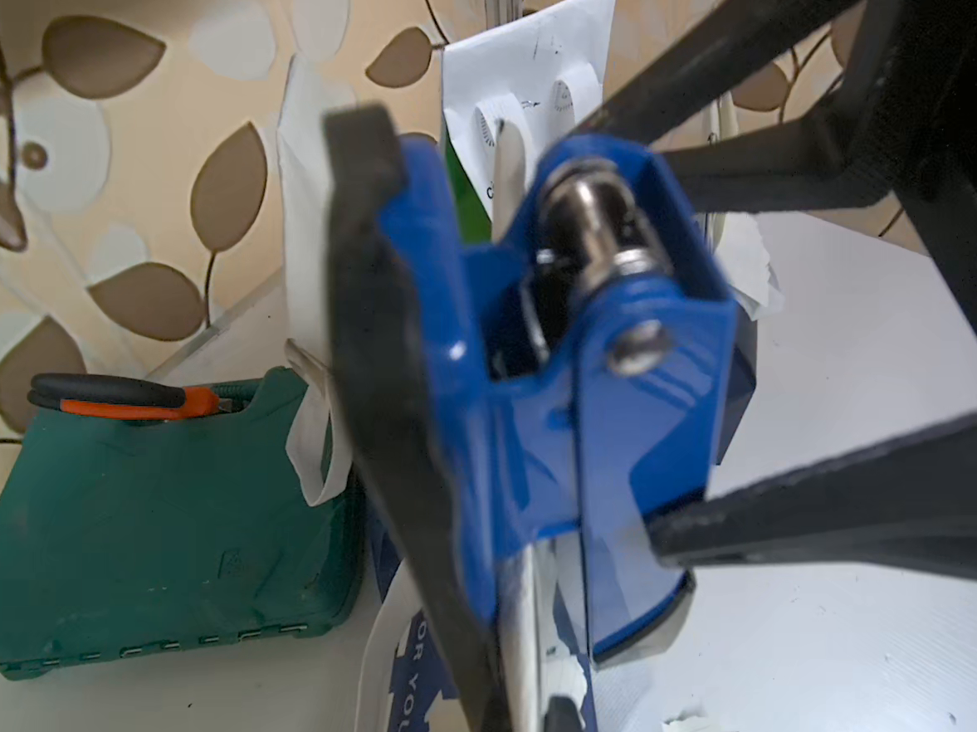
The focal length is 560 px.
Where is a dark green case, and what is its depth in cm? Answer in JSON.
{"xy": [154, 543], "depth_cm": 36.0}
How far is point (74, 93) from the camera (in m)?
0.40
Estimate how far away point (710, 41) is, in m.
0.10
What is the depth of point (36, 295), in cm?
42.9
